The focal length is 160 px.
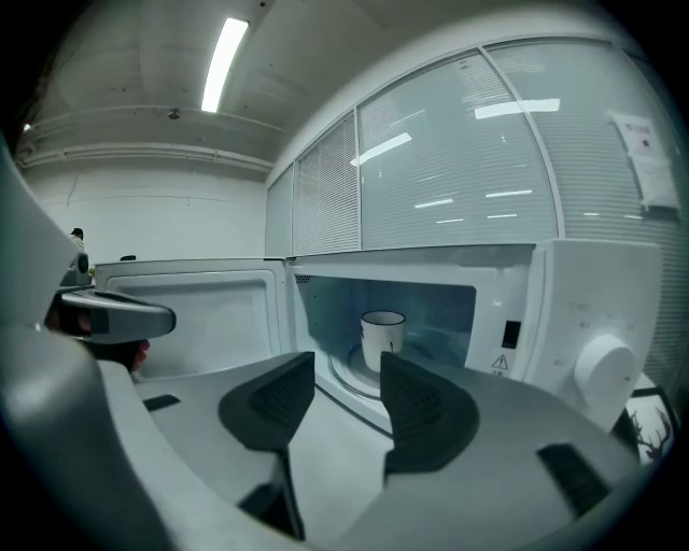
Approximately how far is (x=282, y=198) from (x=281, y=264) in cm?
216.3

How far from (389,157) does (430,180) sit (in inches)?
13.36

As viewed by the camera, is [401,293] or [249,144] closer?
[401,293]

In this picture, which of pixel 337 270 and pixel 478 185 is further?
pixel 478 185

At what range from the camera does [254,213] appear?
8.459 ft

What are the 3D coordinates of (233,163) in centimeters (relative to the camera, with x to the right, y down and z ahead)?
(-179.1, -176.8, 201.0)

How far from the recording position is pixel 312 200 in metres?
1.52

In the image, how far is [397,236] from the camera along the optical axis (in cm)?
90.1

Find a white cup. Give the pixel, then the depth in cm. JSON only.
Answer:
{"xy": [382, 336], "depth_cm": 23.8}

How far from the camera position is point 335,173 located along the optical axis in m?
1.27

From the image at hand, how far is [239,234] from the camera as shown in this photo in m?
2.46

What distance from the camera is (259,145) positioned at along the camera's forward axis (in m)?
2.29

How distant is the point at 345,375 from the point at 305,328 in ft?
0.40

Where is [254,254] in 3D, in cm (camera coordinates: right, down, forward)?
(-156.0, -32.0, 259.9)

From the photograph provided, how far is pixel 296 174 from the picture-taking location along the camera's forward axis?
69.73 inches

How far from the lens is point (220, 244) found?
228.9 centimetres

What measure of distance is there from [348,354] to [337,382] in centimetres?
8.9

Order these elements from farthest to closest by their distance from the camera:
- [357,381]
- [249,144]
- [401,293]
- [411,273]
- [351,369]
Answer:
[249,144]
[401,293]
[351,369]
[357,381]
[411,273]
